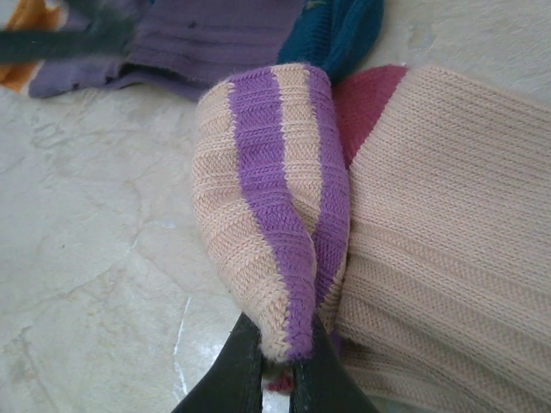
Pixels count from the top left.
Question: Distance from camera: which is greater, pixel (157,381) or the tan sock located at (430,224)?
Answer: pixel (157,381)

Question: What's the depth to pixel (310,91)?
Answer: around 10.0 cm

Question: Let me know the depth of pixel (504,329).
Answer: around 7.5 cm

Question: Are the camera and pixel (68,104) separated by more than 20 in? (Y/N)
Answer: N

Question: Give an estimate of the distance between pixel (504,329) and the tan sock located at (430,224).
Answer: around 2.9 cm

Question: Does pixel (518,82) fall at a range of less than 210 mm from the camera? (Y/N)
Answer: Y

